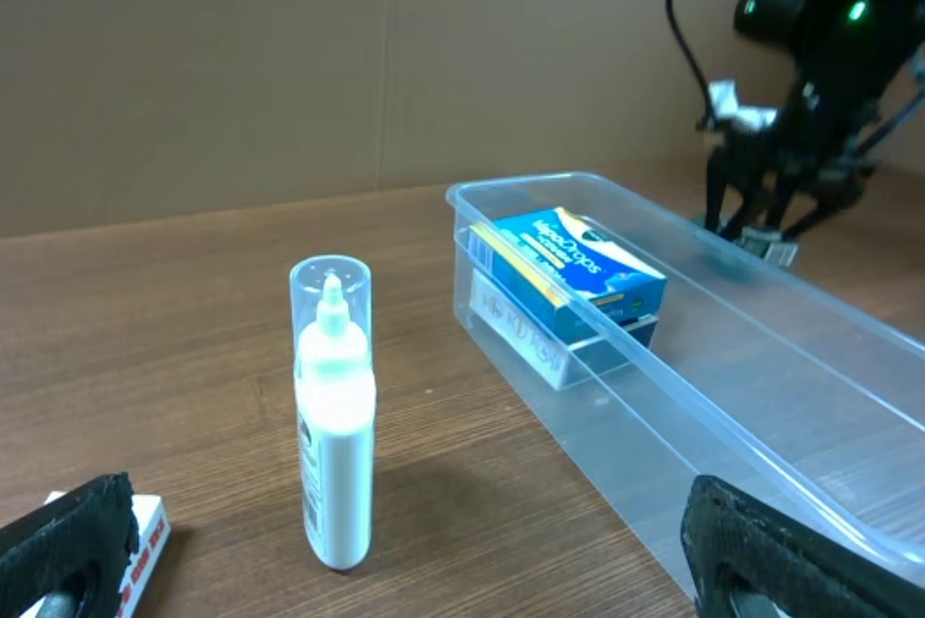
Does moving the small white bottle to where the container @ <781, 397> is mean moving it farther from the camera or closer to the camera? Farther
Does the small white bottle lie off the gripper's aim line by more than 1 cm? Yes
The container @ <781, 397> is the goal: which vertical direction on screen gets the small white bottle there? Down
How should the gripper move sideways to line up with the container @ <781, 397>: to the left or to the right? Right
